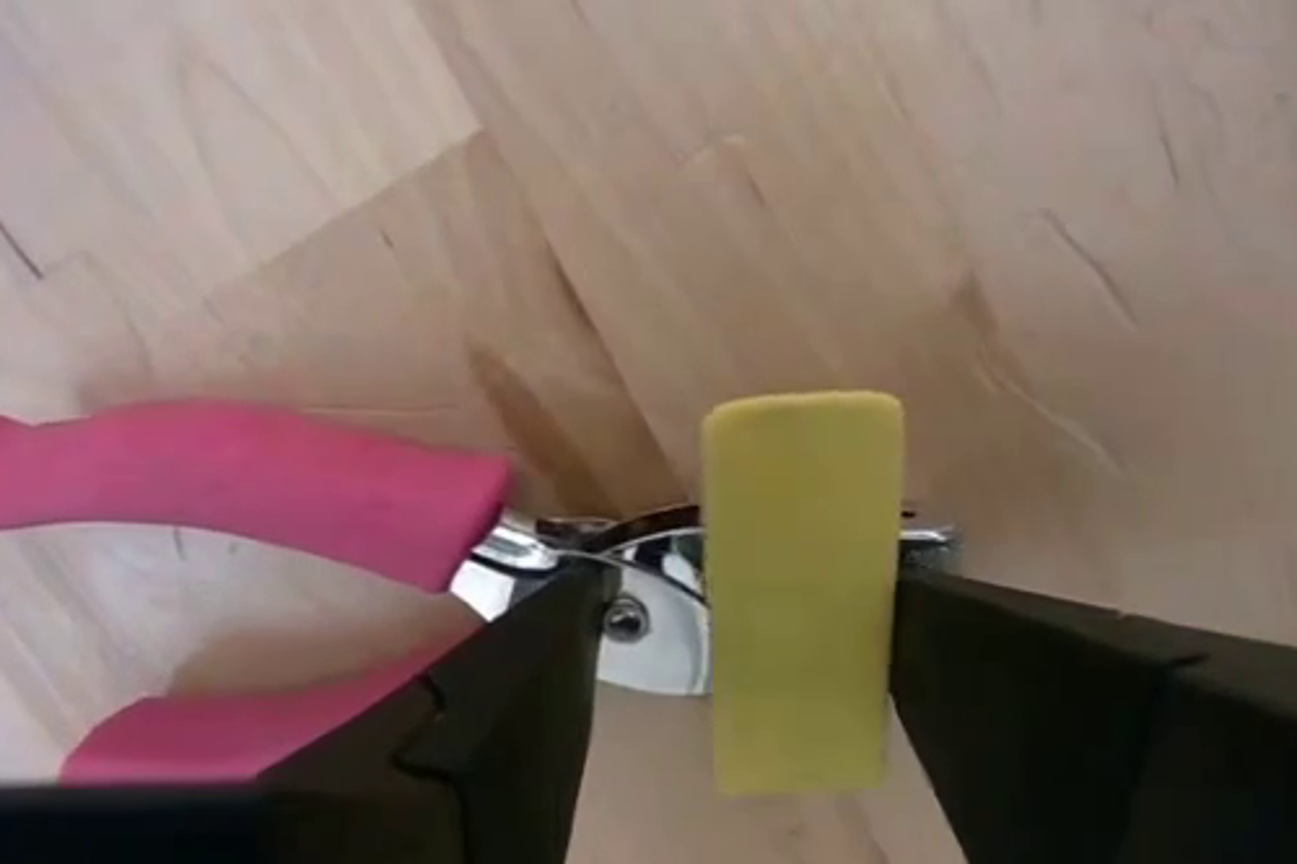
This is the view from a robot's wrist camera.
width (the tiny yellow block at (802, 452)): 2.1 cm
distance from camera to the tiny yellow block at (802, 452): 8.9 cm
